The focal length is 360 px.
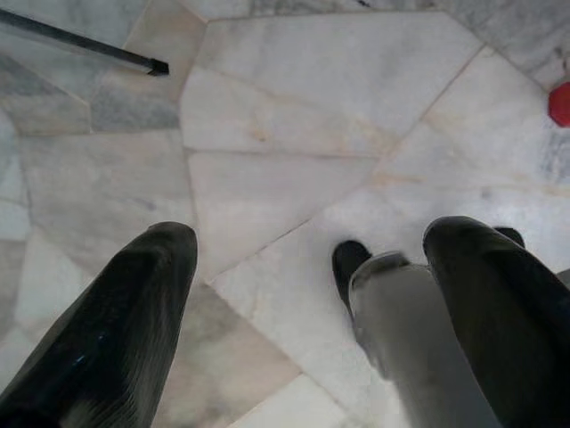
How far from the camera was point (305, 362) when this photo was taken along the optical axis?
0.634m

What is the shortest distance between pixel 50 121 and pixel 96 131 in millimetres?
93

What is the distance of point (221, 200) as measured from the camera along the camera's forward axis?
64.6 cm

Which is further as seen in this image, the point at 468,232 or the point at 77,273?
the point at 77,273

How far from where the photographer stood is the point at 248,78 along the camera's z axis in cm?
64.1

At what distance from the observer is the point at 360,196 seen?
628mm

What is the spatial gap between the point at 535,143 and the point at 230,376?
2.188ft

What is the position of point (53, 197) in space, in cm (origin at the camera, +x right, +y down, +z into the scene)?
(-43.5, -2.8, 67.2)

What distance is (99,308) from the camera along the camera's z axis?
0.059 meters

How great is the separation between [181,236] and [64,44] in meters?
0.569

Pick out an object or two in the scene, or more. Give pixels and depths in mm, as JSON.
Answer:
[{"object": "pale marble floor", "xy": [293, 97], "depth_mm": 636}, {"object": "thin dark tripod leg", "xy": [84, 43], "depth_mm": 535}]

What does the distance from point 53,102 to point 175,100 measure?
0.234 metres

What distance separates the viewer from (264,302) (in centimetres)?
63.9

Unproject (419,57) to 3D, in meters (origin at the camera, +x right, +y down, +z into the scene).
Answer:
(0.228, -0.267, 0.620)

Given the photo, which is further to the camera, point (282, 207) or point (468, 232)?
point (282, 207)

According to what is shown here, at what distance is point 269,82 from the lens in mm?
639

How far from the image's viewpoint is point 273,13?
0.636 meters

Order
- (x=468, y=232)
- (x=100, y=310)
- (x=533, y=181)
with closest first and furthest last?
(x=100, y=310) < (x=468, y=232) < (x=533, y=181)
